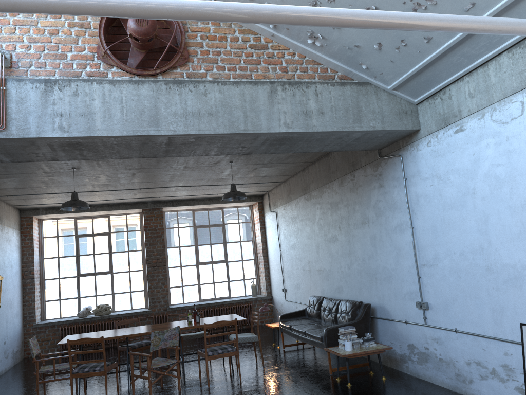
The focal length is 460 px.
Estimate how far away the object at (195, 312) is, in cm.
837.8
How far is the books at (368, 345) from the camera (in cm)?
693.7
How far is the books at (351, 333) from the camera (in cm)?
694.7
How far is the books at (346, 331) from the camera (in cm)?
696.4
